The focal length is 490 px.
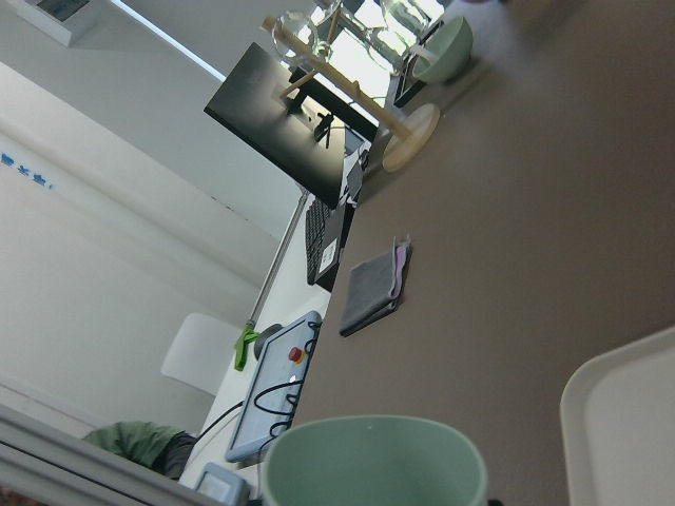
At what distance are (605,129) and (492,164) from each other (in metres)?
0.180

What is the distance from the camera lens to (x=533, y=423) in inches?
15.45

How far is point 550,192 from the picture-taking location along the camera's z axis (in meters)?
0.560

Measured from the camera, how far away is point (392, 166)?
3.248ft

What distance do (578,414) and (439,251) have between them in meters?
0.338

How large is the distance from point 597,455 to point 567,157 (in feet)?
1.168

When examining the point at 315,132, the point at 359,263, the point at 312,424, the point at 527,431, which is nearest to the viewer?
the point at 312,424

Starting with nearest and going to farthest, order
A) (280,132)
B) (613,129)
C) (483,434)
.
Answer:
(483,434), (613,129), (280,132)

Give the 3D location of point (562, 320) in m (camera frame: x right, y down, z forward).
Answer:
(0.202, 0.059, 0.442)

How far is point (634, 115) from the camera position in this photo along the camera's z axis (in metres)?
0.517

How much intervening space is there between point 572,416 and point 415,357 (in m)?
0.218

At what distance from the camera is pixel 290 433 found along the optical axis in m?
0.183

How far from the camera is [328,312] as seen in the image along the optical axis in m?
0.835

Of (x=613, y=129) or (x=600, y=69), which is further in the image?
(x=600, y=69)

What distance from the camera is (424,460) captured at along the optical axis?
7.18 inches

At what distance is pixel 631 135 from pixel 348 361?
0.435m

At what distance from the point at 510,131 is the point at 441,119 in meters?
0.282

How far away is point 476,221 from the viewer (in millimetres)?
650

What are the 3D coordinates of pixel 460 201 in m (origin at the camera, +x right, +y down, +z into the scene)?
(0.178, -0.079, 0.715)

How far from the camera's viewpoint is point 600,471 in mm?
324

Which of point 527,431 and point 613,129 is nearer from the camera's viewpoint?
point 527,431

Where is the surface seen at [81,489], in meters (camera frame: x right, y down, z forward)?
(-0.272, 0.249, 0.519)

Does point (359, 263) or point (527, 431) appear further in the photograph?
point (359, 263)
